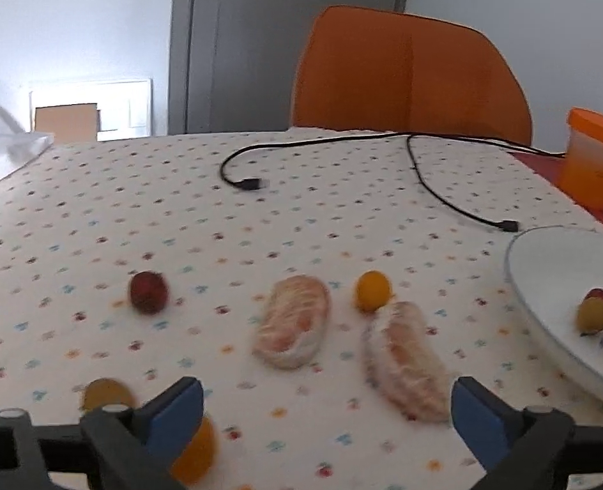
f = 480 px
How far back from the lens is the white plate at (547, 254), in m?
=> Around 0.331 meters.
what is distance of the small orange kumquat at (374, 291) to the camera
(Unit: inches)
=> Around 11.4 inches.
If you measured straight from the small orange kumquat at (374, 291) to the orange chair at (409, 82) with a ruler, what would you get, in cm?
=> Around 64.7 centimeters.
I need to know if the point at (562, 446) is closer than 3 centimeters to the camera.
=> No.
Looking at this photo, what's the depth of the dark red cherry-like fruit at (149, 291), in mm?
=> Around 268 millimeters.
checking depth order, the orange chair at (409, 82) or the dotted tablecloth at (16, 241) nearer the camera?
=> The dotted tablecloth.
